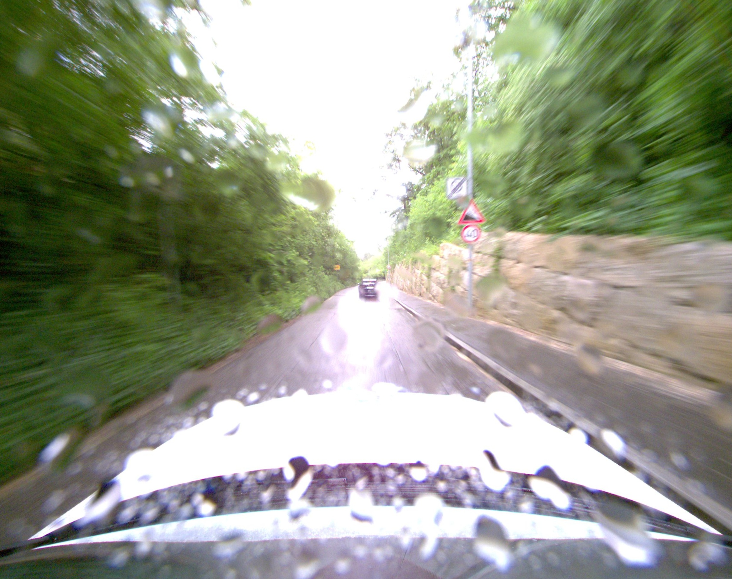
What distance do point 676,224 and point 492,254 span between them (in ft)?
16.3

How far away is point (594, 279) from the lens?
4.96 metres

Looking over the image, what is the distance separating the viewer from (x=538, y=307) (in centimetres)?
655

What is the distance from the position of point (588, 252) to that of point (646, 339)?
170 centimetres

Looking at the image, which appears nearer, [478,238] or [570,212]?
[570,212]

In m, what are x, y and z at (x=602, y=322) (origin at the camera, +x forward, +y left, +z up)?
(4.79, -3.65, -0.50)

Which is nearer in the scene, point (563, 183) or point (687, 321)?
point (687, 321)

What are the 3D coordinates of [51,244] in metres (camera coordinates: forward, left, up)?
(4.16, 4.31, 0.62)

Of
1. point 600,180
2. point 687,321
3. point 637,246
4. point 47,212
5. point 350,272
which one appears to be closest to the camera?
point 687,321

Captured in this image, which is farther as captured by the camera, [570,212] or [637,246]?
[570,212]

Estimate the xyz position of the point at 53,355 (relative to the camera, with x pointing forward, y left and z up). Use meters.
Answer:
(3.13, 3.17, -0.66)

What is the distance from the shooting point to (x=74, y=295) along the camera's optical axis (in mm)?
4093

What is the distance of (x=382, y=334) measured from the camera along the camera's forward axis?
28.2ft

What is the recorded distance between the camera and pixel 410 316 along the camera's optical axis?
1225cm

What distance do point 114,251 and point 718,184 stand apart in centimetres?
949

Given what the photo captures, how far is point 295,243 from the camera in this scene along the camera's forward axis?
50.2 feet

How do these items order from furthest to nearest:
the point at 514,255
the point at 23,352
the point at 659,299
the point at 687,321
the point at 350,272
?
the point at 350,272 > the point at 514,255 > the point at 659,299 > the point at 687,321 > the point at 23,352

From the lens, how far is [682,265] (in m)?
3.59

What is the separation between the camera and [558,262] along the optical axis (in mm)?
5911

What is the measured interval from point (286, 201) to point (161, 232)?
3.33 metres

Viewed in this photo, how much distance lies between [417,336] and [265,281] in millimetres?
6531

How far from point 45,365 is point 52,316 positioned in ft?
1.61

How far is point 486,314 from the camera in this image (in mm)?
9138
